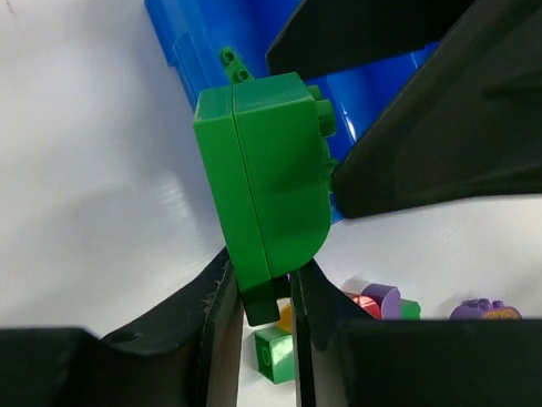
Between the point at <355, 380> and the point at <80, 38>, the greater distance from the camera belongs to the point at <80, 38>.
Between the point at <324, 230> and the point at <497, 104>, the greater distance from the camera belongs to the point at <324, 230>.
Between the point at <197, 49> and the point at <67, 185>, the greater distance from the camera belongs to the point at <67, 185>.
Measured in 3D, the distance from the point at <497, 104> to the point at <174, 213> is 0.263 m.
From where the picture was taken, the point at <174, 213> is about 0.312 m away.
